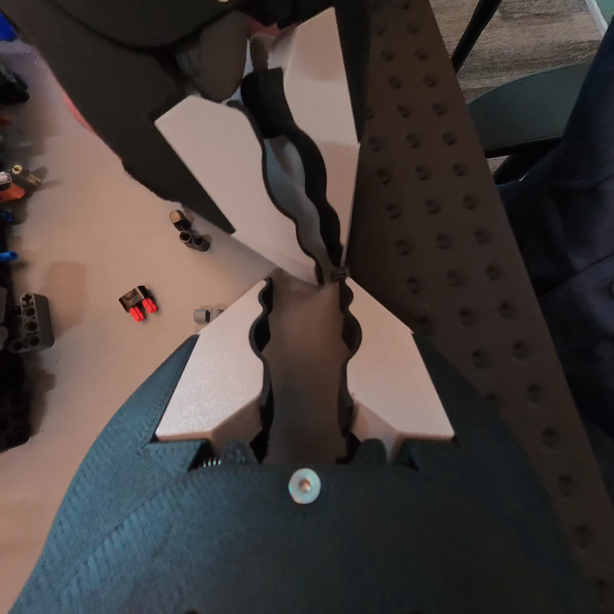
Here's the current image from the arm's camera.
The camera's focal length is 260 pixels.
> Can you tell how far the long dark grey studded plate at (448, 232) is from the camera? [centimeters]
14.4 centimeters
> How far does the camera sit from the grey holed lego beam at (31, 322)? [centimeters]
13.8 centimeters
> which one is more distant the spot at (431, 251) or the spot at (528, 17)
the spot at (528, 17)
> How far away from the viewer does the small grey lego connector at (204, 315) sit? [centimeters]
14.3 centimeters
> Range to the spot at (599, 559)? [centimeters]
11.7 centimeters
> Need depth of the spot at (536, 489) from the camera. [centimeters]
5.3 centimeters
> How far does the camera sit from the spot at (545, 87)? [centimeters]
30.2 centimeters
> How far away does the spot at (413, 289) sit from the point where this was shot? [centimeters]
13.7 centimeters
